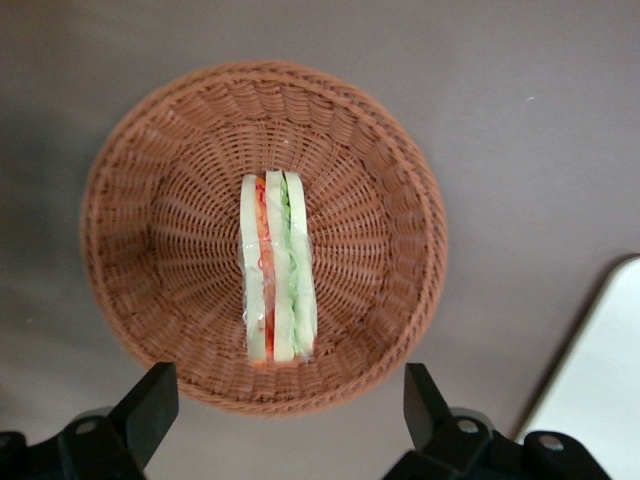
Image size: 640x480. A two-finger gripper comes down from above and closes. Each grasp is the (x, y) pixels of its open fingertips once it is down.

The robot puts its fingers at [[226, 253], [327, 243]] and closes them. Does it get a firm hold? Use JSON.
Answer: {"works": true}

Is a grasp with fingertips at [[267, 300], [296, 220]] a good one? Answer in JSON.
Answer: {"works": false, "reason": "too_narrow"}

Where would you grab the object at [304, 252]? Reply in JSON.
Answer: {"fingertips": [[238, 266], [325, 255]]}

